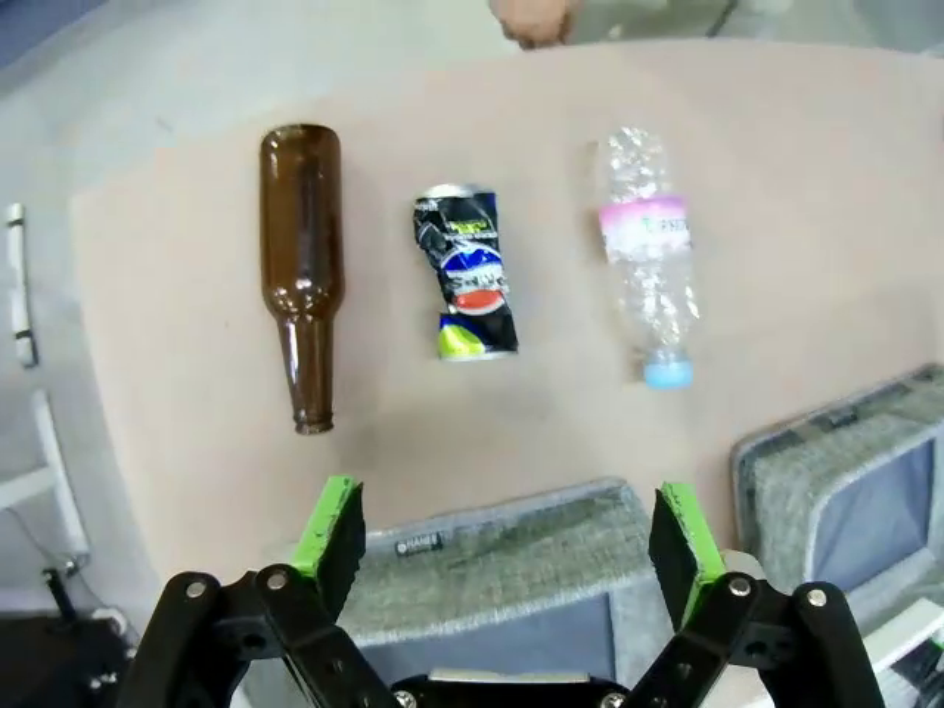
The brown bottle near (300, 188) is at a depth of 305 millimetres.
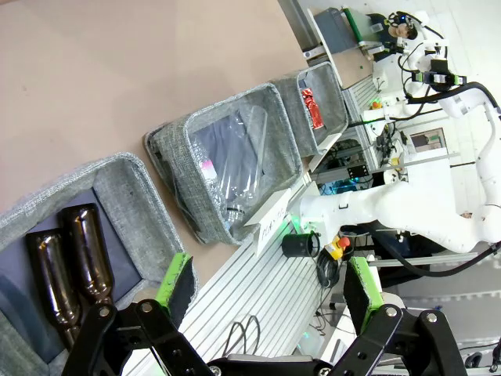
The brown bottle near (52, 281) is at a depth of 277 millimetres.
